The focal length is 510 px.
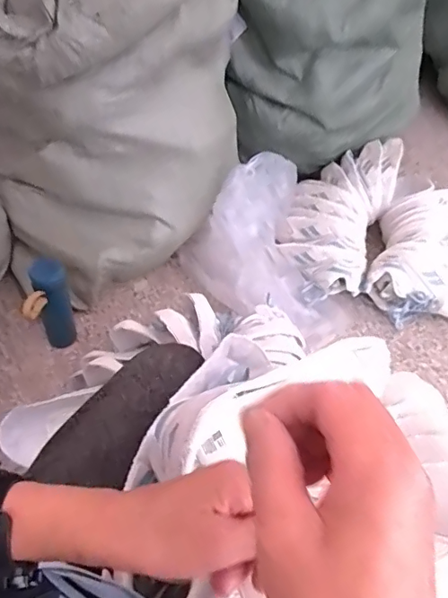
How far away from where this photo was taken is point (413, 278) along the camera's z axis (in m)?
1.117

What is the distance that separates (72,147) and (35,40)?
0.222 meters

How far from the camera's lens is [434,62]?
1720mm

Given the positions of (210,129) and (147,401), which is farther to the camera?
(210,129)

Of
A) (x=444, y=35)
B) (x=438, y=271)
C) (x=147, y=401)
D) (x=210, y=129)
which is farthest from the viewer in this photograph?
(x=444, y=35)

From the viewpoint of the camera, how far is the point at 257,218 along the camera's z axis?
1180 millimetres

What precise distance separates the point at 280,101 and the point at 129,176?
0.416 meters

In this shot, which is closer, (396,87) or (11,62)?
(11,62)

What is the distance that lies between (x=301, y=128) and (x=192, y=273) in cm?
42.5

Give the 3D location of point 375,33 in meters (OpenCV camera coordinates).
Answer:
(0.305, -0.538, 1.097)

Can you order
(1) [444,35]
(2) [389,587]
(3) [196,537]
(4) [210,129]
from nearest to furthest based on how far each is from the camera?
1. (2) [389,587]
2. (3) [196,537]
3. (4) [210,129]
4. (1) [444,35]

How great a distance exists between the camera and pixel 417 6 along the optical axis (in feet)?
3.654

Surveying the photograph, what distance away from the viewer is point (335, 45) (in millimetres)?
1105

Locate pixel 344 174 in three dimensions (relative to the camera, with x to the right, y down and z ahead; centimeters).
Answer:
(29.6, -30.8, 131.8)

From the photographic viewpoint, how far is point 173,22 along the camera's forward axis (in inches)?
33.98

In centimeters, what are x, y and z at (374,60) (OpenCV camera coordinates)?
(32.0, -51.1, 115.6)

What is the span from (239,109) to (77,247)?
0.521 m

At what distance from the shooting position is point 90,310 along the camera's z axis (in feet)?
3.671

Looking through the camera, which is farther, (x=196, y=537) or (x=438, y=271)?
(x=438, y=271)

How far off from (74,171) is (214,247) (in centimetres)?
35.8

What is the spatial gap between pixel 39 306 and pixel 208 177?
44.1 centimetres

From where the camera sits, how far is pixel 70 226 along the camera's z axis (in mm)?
1103

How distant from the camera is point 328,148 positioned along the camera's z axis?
1294 mm
